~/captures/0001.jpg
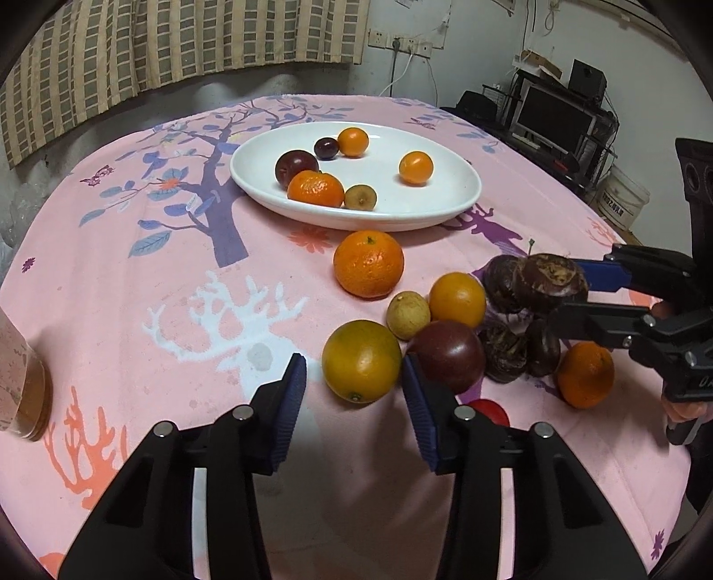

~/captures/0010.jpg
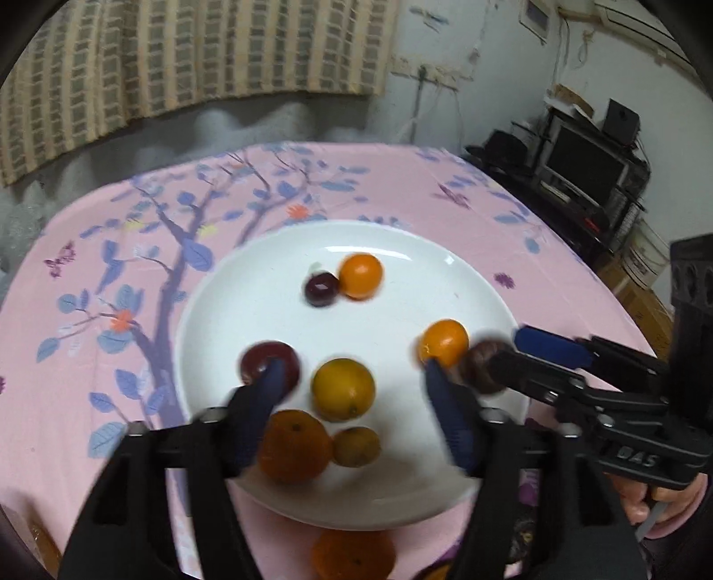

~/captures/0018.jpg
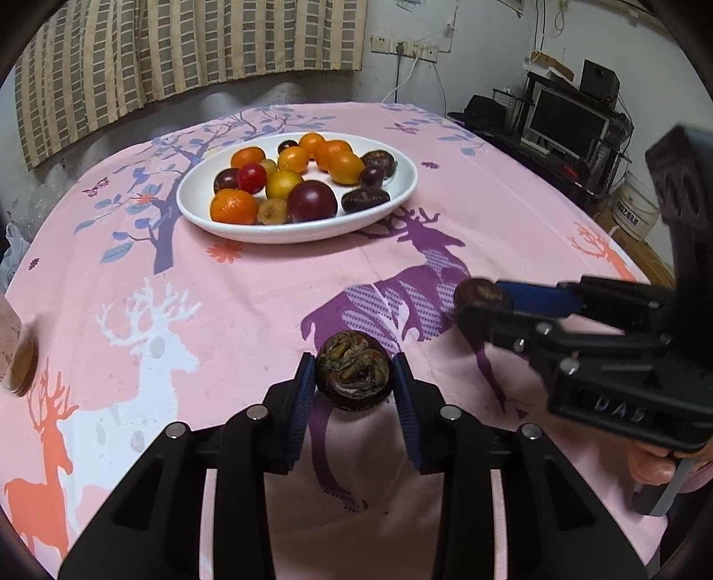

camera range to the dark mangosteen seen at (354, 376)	10.7cm.
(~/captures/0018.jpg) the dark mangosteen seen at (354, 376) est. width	3.2cm.
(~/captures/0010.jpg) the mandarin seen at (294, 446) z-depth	11.9cm.
